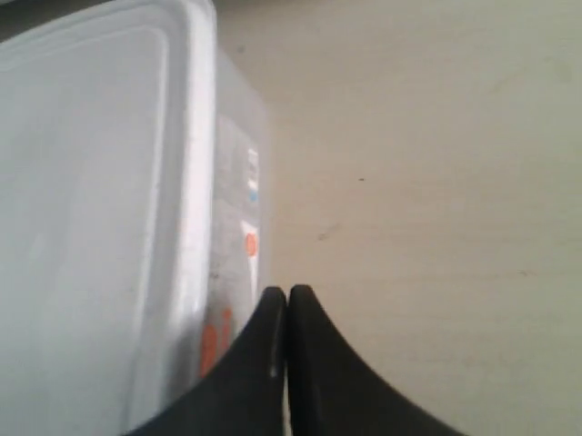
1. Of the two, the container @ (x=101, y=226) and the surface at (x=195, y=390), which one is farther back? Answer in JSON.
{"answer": "container @ (x=101, y=226)"}
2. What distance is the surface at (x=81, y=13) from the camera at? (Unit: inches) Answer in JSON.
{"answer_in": 7.2}
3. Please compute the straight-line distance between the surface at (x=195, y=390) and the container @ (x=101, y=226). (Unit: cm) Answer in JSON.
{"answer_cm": 8.4}
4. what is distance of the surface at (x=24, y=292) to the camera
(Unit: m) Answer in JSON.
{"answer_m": 0.144}
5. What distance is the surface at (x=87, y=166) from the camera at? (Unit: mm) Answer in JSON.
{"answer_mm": 151}
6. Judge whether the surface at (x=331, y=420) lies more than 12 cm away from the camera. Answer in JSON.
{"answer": false}
